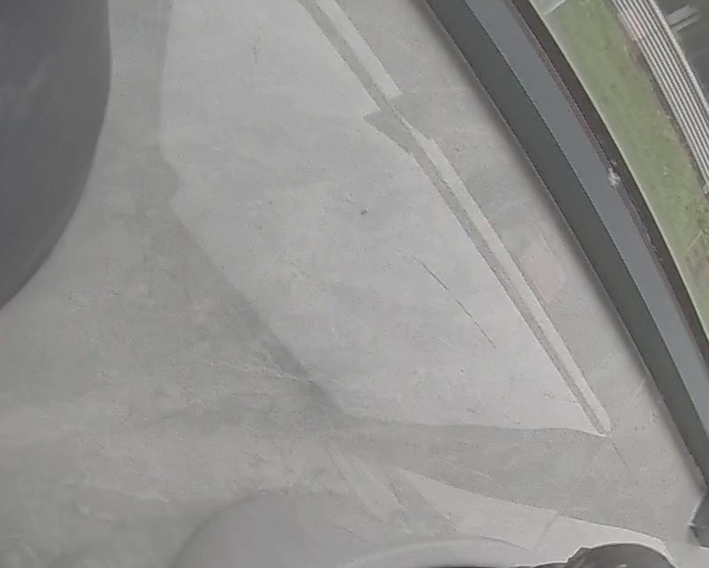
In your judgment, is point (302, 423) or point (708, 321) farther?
point (708, 321)

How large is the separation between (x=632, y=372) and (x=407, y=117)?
1.288 feet

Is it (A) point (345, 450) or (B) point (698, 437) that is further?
(B) point (698, 437)

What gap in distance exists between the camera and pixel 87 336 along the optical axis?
12.56 inches

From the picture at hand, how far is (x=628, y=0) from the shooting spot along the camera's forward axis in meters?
0.40

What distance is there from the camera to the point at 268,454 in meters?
0.34

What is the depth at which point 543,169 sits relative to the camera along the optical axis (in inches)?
18.58

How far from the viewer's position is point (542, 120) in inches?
17.82

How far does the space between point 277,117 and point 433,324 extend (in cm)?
21.8

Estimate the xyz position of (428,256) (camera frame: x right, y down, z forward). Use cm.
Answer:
(6.4, -2.5, 41.7)

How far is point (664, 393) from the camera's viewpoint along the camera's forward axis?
505 millimetres

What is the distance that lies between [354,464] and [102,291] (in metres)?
0.23

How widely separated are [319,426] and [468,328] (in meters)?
0.16

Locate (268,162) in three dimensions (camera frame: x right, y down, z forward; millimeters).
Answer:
(-70, -96, 383)

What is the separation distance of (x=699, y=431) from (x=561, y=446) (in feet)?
0.85

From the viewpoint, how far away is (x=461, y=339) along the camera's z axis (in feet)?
1.36

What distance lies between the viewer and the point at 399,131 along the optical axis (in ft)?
1.40

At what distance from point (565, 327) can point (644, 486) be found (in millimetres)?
257

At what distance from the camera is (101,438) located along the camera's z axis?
0.31 m

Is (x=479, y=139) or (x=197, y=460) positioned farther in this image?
(x=479, y=139)

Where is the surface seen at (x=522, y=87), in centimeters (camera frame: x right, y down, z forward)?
(15.8, -20.7, 44.9)
